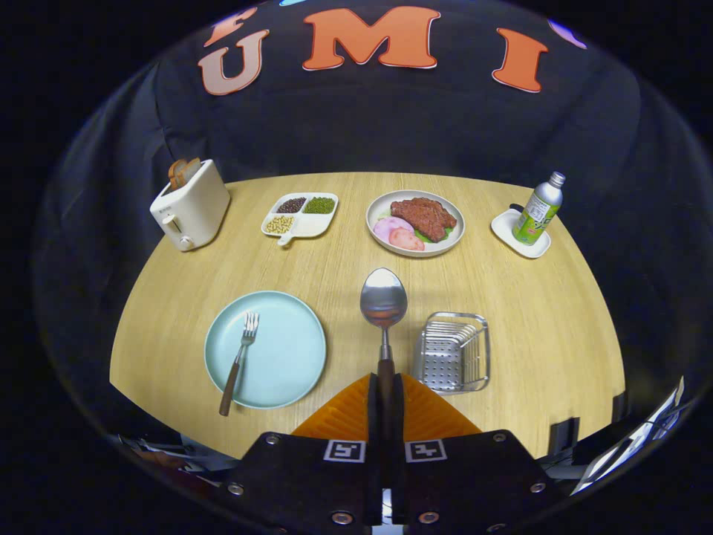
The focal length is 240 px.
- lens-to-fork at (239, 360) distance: 0.306 meters
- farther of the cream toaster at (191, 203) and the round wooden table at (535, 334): The cream toaster
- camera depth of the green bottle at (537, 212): 0.343 meters
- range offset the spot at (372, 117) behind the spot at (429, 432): 0.479 meters
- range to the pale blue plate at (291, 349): 0.326 meters
